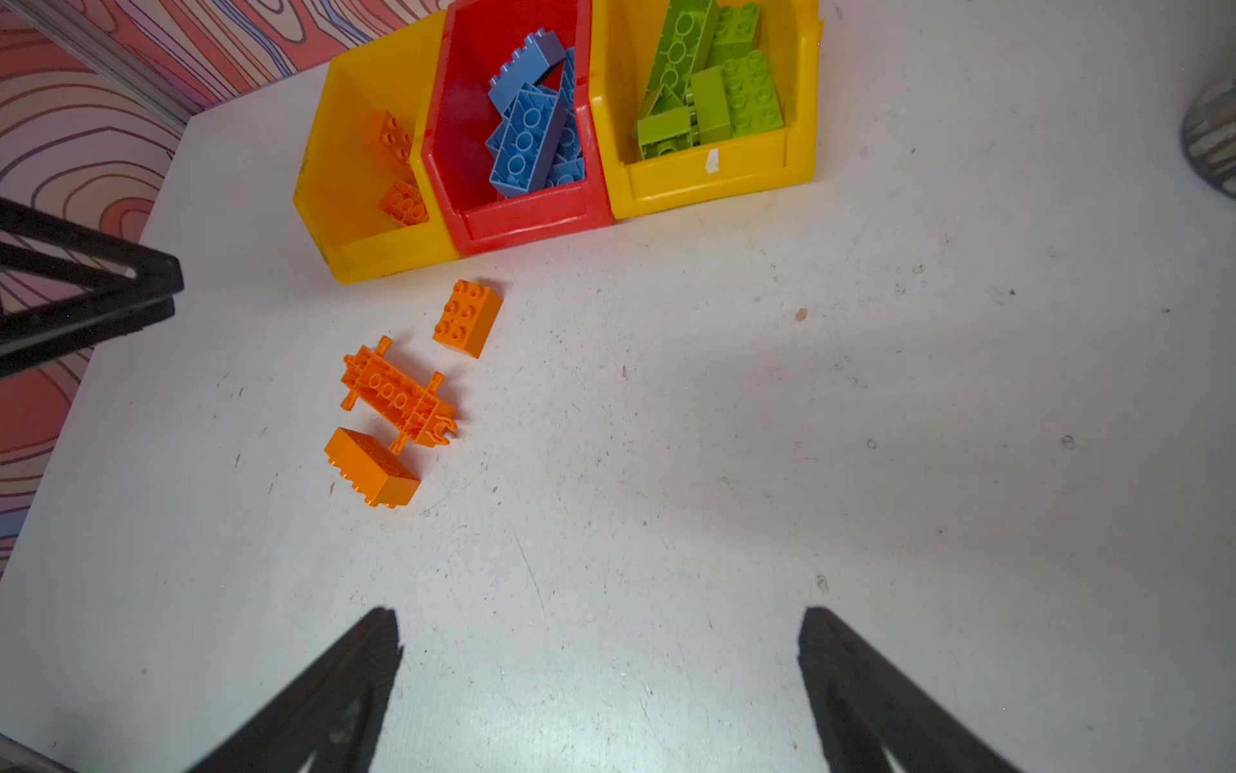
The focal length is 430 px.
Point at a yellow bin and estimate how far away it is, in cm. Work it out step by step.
Position in the image: (380, 76)
Opposite edges: (365, 44), (378, 276)
Size in pixels = sqrt((378 - 365)^2 + (276 - 44)^2) = 232 px
Actual size ≈ 18.8 cm
Distance = focal length * actual size / size in pixels = 430 * 18.8 / 232 = 34.8 cm
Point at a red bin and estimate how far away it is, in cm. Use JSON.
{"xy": [491, 221], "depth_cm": 30.5}
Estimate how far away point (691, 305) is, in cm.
27.9
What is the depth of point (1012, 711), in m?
0.18
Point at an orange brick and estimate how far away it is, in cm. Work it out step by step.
Position in the image: (474, 304)
Opposite edges: (454, 349), (481, 285)
Size in pixels = sqrt((481 - 454)^2 + (349 - 285)^2) = 69 px
Actual size ≈ 4.7 cm
Distance = focal length * actual size / size in pixels = 430 * 4.7 / 69 = 29.3 cm
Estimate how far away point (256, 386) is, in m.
0.41
